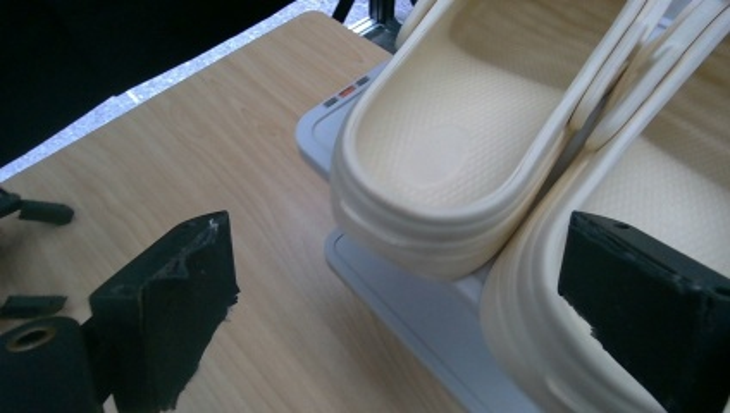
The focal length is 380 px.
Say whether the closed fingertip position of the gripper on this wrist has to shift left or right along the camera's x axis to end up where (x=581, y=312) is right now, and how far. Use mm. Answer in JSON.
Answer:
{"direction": "right", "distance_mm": 41}

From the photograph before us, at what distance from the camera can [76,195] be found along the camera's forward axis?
404 millimetres

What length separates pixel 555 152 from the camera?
5.82 inches

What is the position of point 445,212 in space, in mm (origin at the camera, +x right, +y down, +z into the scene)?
(27, 2, 124)

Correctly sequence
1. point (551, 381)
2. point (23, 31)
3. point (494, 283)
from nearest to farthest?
point (551, 381) < point (494, 283) < point (23, 31)

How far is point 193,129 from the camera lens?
44.5cm

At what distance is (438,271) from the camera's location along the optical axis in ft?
0.480

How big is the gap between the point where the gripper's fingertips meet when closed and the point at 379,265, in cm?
23.9

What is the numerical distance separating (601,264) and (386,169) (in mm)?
90

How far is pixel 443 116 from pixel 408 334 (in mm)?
208

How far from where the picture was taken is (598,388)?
91 millimetres

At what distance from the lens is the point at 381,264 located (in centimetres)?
34.7

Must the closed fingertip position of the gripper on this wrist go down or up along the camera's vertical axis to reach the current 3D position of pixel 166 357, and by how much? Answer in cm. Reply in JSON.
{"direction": "down", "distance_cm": 2.0}

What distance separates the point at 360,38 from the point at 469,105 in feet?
1.287

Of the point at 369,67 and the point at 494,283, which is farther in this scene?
the point at 369,67

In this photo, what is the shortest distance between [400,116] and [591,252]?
0.109m

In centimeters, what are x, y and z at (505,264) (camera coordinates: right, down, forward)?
(5.3, 2.2, 14.2)

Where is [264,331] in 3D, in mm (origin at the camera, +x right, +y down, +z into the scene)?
(-88, 110, 327)

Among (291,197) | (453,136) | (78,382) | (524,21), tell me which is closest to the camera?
(78,382)

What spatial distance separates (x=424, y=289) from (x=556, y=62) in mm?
207

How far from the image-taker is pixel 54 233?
38.1 cm

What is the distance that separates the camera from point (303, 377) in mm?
307

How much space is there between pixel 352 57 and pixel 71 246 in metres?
0.390

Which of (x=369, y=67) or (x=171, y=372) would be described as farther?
(x=369, y=67)

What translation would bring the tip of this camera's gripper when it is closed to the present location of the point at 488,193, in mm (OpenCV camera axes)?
(40, -12, 36)

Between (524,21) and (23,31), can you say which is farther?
(23,31)

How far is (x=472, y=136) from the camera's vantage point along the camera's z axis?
0.551 feet
